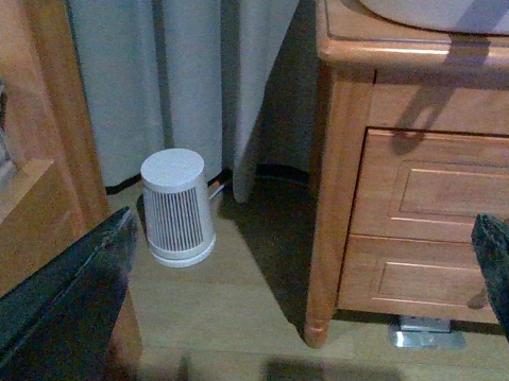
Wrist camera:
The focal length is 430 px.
What is the length of the small white ribbed appliance at column 180, row 231 at its widest or tallest, whichever is longer? Answer in a sentence. -> It measures roughly 8.6 in.
Ignore everything else; how wide is the small white ribbed appliance at column 180, row 231? Tell me briefly. -> Around 4.5 in across.
What is the depth value of the small white ribbed appliance at column 180, row 231? Tell me briefly. -> Approximately 30.2 in.
